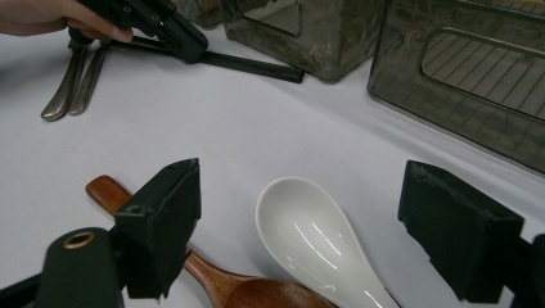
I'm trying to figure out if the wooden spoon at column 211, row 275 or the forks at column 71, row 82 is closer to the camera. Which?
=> wooden spoon
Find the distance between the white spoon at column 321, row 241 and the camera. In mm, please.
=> 134
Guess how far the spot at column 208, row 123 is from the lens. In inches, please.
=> 8.3
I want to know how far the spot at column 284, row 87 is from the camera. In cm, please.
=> 23.3
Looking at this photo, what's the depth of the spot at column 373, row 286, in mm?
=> 114
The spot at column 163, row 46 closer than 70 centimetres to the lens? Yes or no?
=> yes
